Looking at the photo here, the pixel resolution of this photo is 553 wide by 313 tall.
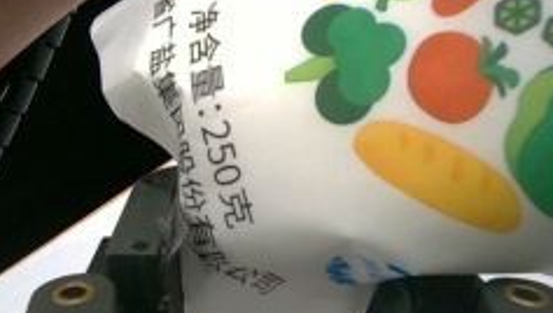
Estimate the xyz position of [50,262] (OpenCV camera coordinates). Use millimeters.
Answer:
(-176, 82, 374)

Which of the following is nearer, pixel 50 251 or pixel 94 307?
pixel 94 307

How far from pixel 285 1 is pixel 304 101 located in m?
0.01

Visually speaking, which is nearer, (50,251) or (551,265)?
(551,265)

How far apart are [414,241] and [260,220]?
0.069 feet

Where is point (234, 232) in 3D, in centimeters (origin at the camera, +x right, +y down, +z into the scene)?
(-0.6, 1.1, 7.5)

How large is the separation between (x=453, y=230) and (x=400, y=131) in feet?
0.05

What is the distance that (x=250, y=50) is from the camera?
7.0 cm

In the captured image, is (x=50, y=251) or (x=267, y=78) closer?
(x=267, y=78)

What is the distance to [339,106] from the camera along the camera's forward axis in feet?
0.22

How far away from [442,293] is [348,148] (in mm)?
26

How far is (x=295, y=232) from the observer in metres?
0.07

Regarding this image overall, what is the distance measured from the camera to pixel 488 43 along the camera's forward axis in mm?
60

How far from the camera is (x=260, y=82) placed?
0.07 metres

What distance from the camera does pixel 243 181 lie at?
72 millimetres

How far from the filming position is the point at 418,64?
63mm

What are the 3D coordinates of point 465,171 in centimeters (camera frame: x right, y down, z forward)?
(2.2, 0.2, 6.3)

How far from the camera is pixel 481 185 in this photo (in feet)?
0.21

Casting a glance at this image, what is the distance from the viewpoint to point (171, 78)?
7.4 centimetres
